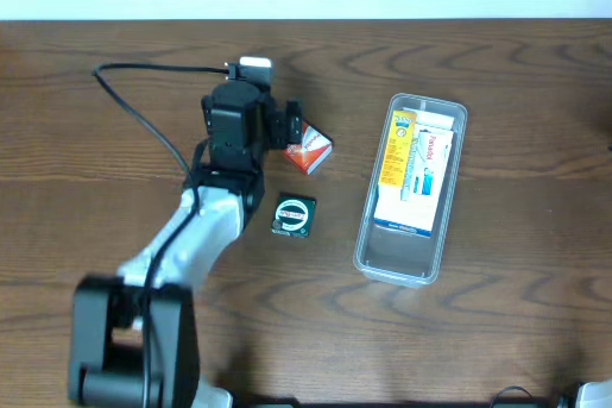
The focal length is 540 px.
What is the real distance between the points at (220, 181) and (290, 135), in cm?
20.1
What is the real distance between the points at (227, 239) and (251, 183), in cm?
8.2
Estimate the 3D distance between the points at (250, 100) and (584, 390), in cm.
54.3
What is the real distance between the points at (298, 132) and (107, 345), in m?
0.425
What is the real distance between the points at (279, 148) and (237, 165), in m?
0.141
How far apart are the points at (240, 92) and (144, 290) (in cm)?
29.0
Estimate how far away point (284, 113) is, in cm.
76.0
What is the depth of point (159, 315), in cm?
44.0
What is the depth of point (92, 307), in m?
0.443
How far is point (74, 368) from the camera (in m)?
0.447
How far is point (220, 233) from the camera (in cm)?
57.8
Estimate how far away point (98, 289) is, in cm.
44.6
